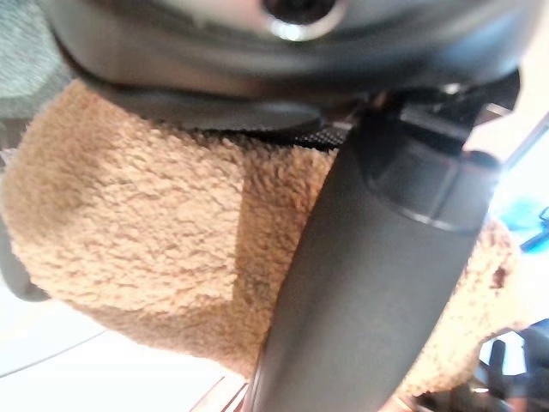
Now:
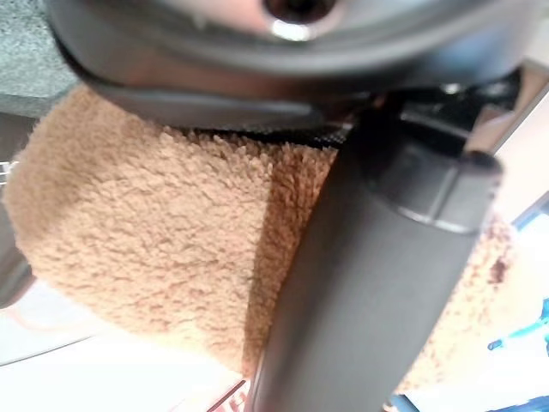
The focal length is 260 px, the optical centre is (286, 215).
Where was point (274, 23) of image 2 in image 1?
moved
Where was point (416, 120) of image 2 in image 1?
on the gripper
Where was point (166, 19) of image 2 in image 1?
on the gripper
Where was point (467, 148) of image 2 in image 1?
on the gripper
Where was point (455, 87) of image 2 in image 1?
on the gripper
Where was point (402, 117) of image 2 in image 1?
on the gripper
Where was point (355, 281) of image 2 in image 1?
moved
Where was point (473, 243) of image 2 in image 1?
on the gripper
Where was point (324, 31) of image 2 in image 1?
moved
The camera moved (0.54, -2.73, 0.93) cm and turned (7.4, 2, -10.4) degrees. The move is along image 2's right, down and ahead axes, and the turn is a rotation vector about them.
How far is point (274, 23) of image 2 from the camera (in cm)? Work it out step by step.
Match in image 1: it moved, so can't triangulate
Depth by eye ≈ 4.4 cm
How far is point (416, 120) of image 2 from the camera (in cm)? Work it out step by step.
Match in image 1: it moves with the camera, so can't triangulate
Depth by eye ≈ 5.8 cm
